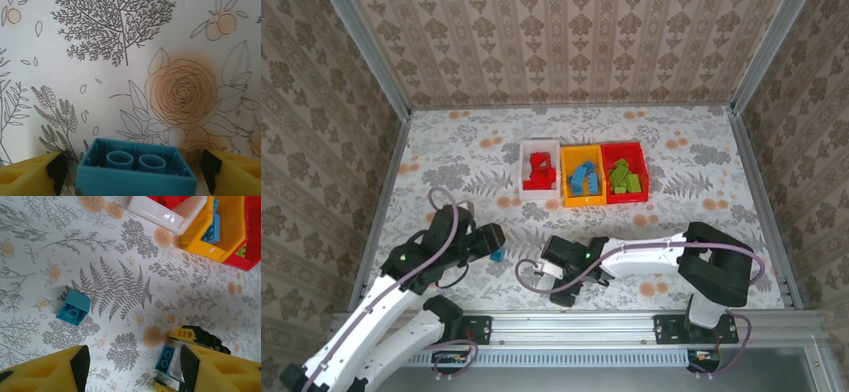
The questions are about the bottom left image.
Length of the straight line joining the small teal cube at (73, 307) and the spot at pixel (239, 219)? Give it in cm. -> 37.3 centimeters
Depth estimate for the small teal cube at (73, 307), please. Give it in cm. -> 20.3 centimeters
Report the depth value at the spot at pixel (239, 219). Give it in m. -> 0.333 meters
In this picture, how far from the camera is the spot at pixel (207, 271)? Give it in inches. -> 15.1 inches
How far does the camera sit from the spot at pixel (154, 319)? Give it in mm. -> 295 millimeters
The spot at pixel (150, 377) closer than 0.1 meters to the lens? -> no
